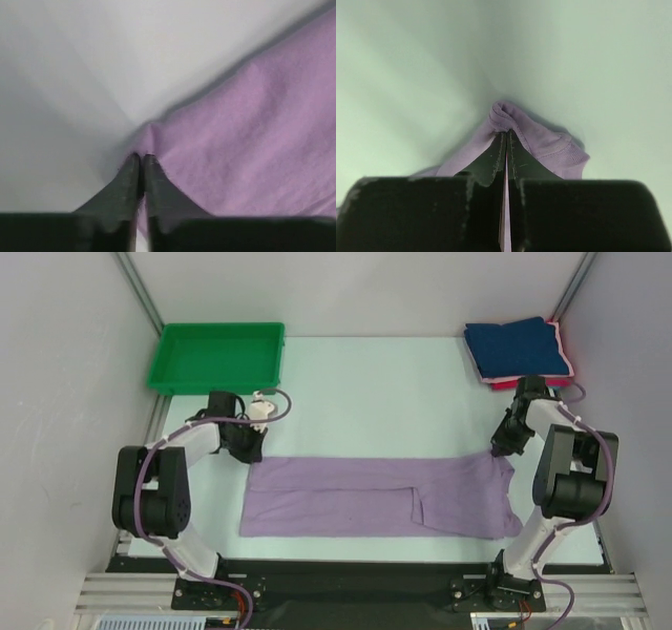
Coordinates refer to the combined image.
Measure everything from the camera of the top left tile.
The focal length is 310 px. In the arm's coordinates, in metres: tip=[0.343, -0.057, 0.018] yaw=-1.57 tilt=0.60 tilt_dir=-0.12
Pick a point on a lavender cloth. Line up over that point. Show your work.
Lavender cloth: at (281, 133)
Where the gripper would land: (135, 155)
Error right in the picture: about 0.074 m
Error up in the picture: about 0.012 m
Picture right, in the arm's axes = (cos(yaw), sin(yaw)) = (cos(-1.57), sin(-1.57)) = (0.001, -1.000)
Picture up, in the arm's axes = (-sin(yaw), cos(yaw)) = (1.000, 0.001)
Move = error right * picture right + error up * picture up = 0.074 * (0.001, -1.000) + 0.012 * (1.000, 0.001) = (0.012, -0.074) m
Target = tip + move = (0.343, -0.057) + (0.012, -0.074) = (0.355, -0.131) m
Distance to move = sqrt(0.012^2 + (-0.074)^2) = 0.075 m
Already lined up (within 0.02 m)? 0.075 >= 0.02, so no
